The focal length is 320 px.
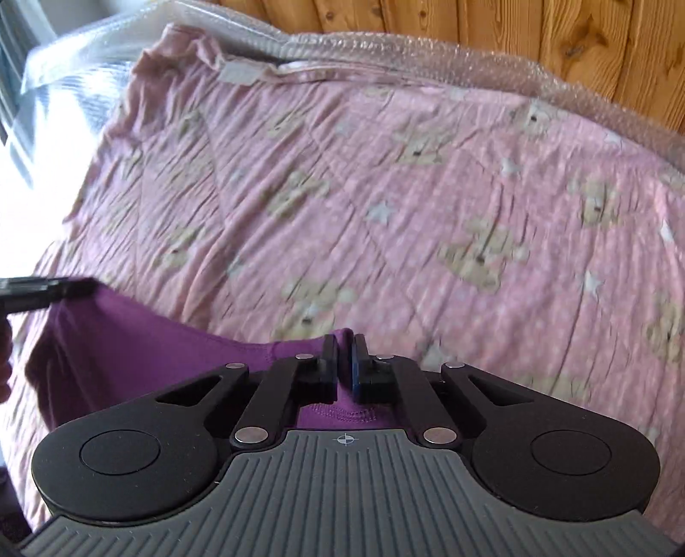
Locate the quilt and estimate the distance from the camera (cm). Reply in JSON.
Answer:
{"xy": [428, 193], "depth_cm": 25.8}

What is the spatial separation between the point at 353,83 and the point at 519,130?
205mm

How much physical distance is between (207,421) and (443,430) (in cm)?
5.0

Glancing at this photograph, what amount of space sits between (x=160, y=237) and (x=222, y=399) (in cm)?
30.5

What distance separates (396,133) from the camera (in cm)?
30.1

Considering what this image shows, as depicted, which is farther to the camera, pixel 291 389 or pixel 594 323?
pixel 594 323

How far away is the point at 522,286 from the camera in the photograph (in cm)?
20.1

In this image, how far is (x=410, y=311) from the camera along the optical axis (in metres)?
0.211

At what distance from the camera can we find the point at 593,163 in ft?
0.764

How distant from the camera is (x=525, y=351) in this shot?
180 millimetres

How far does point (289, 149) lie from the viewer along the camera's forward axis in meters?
0.326

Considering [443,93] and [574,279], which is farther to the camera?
[443,93]

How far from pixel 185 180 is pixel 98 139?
285mm

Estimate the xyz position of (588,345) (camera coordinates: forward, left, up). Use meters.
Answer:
(0.169, -0.161, -0.051)

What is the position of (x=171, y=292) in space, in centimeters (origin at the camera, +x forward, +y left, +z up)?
(26.5, 16.3, -2.1)

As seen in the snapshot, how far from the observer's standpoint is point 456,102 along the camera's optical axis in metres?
0.294

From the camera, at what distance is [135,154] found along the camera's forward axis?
41.6cm

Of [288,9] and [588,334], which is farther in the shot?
[288,9]
